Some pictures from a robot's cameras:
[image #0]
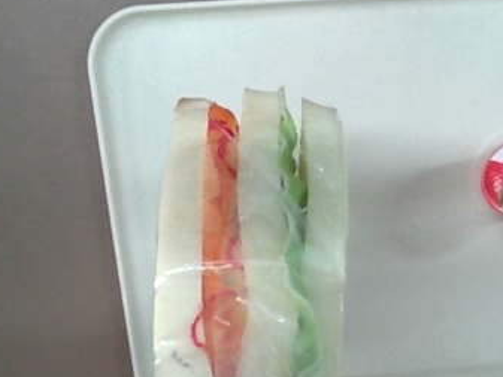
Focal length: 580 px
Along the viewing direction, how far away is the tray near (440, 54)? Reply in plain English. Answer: 34.8 centimetres, roughly.
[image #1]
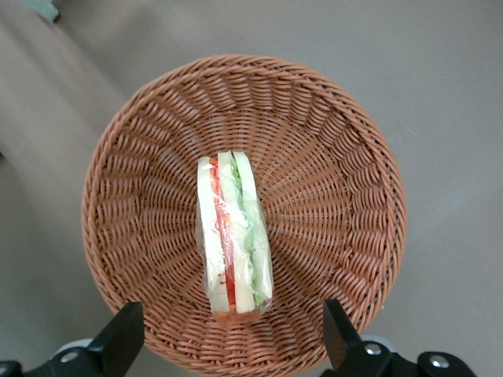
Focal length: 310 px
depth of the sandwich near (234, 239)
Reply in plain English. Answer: Estimated at 22.9 centimetres.
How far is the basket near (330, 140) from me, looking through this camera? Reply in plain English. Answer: Maybe 29.6 centimetres.
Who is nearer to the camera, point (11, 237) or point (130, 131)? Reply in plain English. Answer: Pretty sure it's point (130, 131).
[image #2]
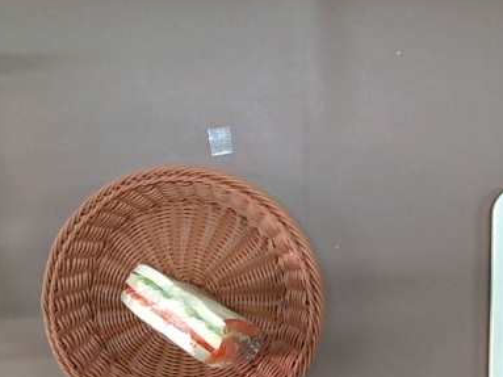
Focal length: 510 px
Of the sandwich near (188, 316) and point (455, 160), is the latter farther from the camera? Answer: yes
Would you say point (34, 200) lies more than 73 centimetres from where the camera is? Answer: no
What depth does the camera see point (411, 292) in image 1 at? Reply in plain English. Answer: Point (411, 292) in image 1 sits about 32.0 centimetres away.
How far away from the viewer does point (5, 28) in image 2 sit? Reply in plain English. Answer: Looks like 58.0 centimetres.
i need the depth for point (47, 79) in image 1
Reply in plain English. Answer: Close to 33.2 centimetres.
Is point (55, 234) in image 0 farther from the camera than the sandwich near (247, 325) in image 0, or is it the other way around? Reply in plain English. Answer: That would be point (55, 234) in image 0.
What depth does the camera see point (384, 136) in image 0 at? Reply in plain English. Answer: Around 35.7 centimetres.
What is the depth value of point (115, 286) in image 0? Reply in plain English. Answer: It's about 37.8 centimetres away.
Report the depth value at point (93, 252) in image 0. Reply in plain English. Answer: Around 37.4 centimetres.
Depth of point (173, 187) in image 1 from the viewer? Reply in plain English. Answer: I'd say 31.6 centimetres.
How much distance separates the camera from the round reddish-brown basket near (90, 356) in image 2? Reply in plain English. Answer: About 54.7 centimetres.
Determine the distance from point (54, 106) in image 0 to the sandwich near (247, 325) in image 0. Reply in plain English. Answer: approx 27.0 centimetres
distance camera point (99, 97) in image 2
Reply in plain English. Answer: Around 57.8 centimetres.
